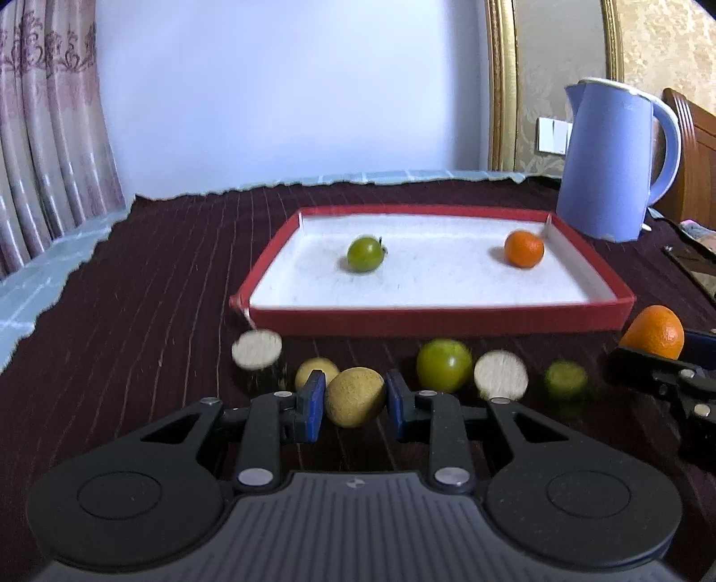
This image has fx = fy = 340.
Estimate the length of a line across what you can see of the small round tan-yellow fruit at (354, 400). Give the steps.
True size ≈ 2.5 cm
Edges: (354, 367), (354, 427)
Size in the image = 427 - 367 = 60 px
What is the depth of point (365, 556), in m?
0.04
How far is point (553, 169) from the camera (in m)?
0.72
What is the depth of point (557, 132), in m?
0.66
